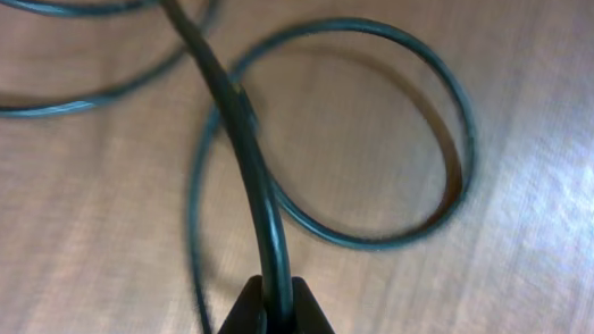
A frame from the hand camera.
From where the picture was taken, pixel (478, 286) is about 0.163 m away.
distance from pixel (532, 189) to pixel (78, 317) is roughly 0.213 m
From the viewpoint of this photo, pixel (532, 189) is 0.169 m away.
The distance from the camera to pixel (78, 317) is 0.163 m.
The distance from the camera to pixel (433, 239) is 0.167 m.
